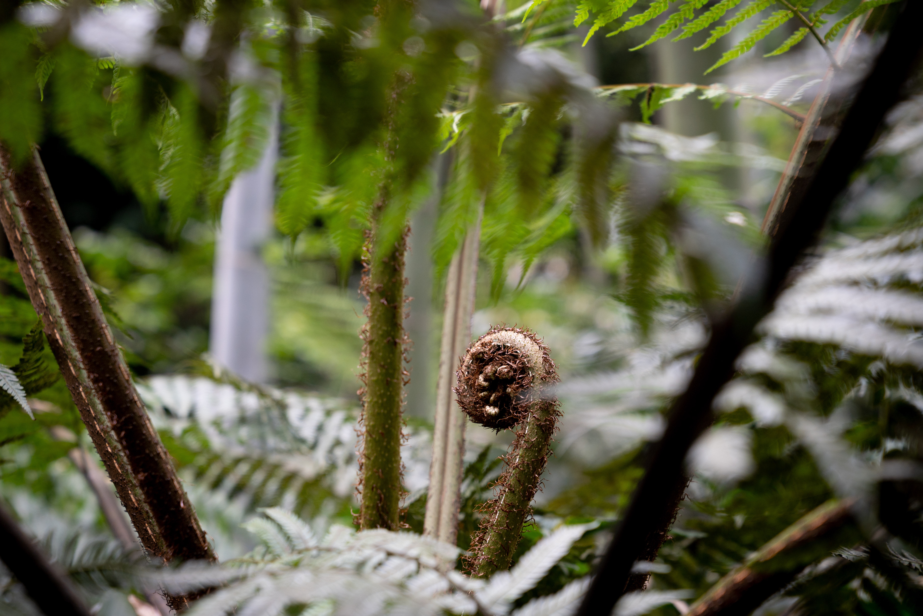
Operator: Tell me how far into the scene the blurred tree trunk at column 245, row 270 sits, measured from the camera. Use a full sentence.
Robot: The z-distance from the camera to the blurred tree trunk at column 245, row 270 is 1.434 metres.
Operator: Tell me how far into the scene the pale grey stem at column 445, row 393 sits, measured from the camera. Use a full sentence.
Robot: The z-distance from the camera to the pale grey stem at column 445, row 393 is 0.479 metres.
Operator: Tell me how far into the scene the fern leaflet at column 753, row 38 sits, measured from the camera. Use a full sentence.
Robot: The z-distance from the camera to the fern leaflet at column 753, row 38 is 0.428 metres.
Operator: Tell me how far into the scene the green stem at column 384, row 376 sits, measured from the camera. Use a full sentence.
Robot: The z-distance from the camera to the green stem at column 384, row 376 is 0.429 metres.
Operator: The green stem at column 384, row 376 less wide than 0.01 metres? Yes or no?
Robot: No
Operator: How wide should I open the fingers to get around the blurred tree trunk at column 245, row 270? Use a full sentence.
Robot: The blurred tree trunk at column 245, row 270 measures 0.104 metres across.
